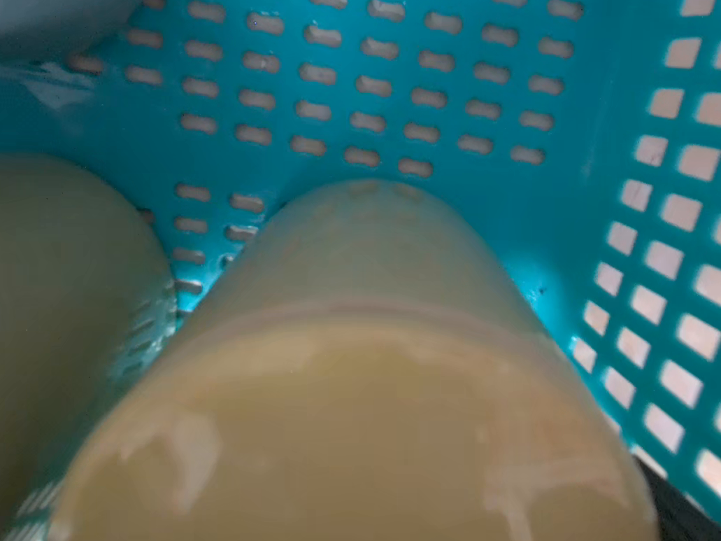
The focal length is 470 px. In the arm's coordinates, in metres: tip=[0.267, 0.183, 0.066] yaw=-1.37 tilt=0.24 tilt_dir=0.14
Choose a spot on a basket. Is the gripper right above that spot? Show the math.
Basket: at (689, 41)
Going straight down, the gripper lands at: (376, 357)
Gap right in the picture ≈ 0.076 m
Gap up in the picture ≈ 0.088 m
Picture right, in the arm's axes = (cos(yaw), sin(yaw)) = (cos(-1.37), sin(-1.37)) = (0.199, -0.980)
Picture up, in the arm's axes = (-sin(yaw), cos(yaw)) = (0.980, 0.199)
Move = gap right × picture right + gap up × picture up = 0.076 × (0.199, -0.980) + 0.088 × (0.980, 0.199) = (0.101, -0.057) m
Goal = tip + move = (0.267, 0.183) + (0.101, -0.057) = (0.368, 0.126) m
Distance to move = √(0.101² + (-0.057)²) = 0.116 m
Lined up (within 0.02 m)? 0.116 ≥ 0.02, so no
